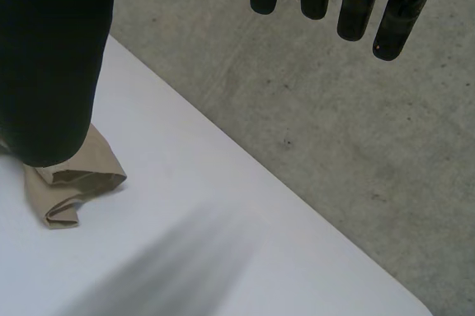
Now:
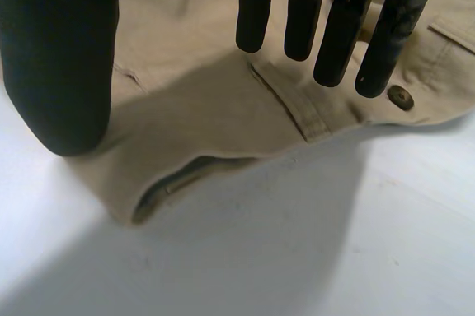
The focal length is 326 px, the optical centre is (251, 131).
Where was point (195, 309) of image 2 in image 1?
out of view
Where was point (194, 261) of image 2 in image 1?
out of view
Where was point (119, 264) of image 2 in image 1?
out of view
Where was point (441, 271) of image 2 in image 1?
out of view
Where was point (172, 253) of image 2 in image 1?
out of view
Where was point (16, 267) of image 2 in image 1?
out of view
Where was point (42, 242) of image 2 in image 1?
out of view
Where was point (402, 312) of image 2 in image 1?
out of view
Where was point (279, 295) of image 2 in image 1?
out of view
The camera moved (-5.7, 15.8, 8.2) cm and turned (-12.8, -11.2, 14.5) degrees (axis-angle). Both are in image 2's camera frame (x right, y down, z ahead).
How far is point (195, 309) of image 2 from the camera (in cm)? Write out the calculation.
Match in image 1: out of view, so can't triangulate
Depth ≈ 21.3 cm
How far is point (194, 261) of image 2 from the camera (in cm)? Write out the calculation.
Match in image 1: out of view, so can't triangulate
Depth ≈ 23.1 cm
